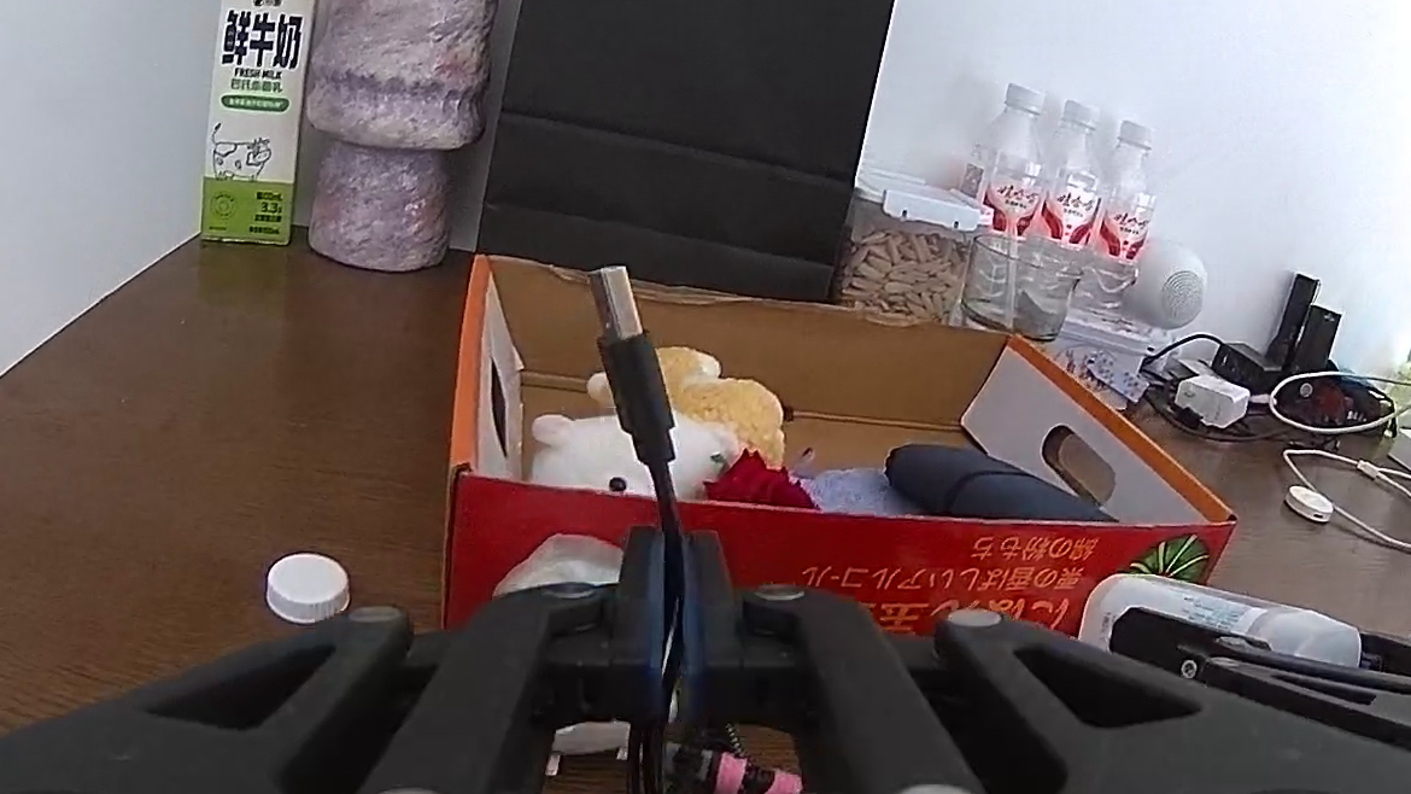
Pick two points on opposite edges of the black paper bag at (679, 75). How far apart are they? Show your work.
Actual span ≈ 25.0 cm
Endpoints: (514, 39), (867, 117)
Span in the image = √((867 − 514)² + (117 − 39)²) = 362 px
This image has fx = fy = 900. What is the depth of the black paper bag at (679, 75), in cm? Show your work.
Distance from the camera = focal length × actual span / span in the image = 900 × 25.0 / 362 = 62.2 cm
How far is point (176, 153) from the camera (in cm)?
69.5
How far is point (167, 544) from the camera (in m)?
0.299
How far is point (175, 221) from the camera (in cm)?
71.5
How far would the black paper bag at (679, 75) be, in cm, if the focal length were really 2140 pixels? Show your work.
Distance from the camera = focal length × actual span / span in the image = 2140 × 25.0 / 362 = 147.8 cm
